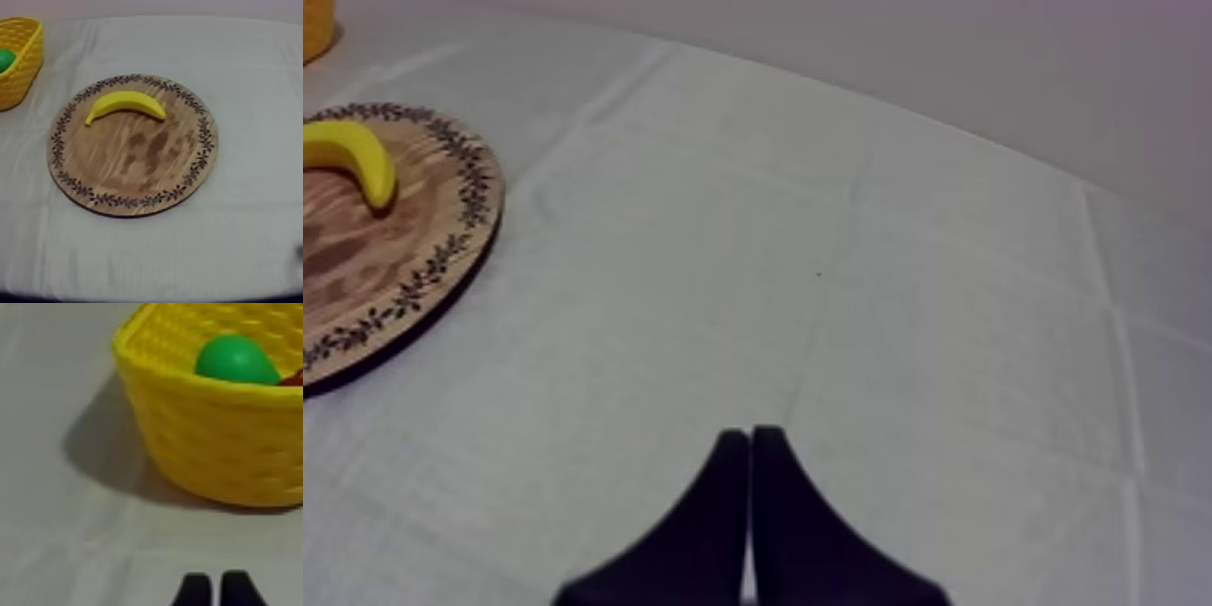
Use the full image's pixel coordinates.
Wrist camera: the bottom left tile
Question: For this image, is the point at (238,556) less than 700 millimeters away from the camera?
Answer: Yes

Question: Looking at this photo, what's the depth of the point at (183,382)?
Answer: Around 32.3 centimeters

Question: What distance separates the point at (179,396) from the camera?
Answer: Around 33.3 centimeters

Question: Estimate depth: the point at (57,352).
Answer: Around 59.1 centimeters

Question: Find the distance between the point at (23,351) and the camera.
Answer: Around 60.1 centimeters

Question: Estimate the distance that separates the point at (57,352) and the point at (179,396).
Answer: Around 29.4 centimeters

